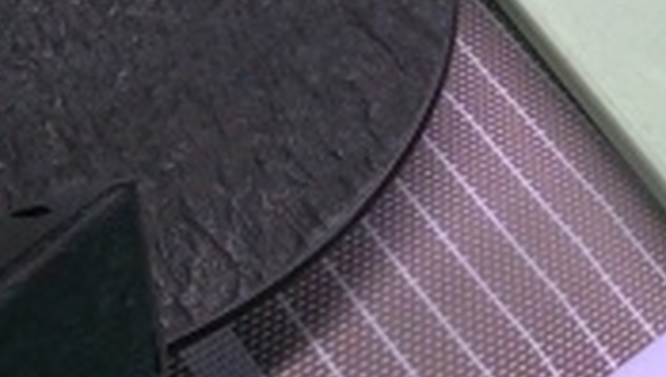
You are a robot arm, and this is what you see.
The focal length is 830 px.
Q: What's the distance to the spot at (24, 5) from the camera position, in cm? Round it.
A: 21 cm
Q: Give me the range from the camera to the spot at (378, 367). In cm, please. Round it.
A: 17 cm
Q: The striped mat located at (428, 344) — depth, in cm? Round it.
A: 17 cm
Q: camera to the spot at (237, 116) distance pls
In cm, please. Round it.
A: 18 cm
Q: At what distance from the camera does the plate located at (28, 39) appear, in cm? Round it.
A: 20 cm
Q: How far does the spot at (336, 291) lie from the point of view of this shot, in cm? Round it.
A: 18 cm
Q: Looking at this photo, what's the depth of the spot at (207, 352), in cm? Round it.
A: 17 cm
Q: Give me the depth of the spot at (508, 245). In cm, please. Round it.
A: 19 cm
